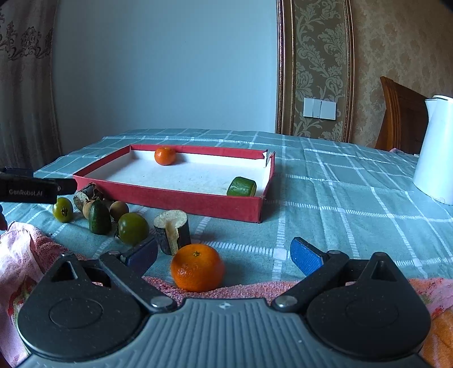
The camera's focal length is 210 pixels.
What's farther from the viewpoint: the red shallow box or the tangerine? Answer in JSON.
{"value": "tangerine"}
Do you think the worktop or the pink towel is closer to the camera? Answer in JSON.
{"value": "pink towel"}
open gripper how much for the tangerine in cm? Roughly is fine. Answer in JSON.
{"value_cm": 4}
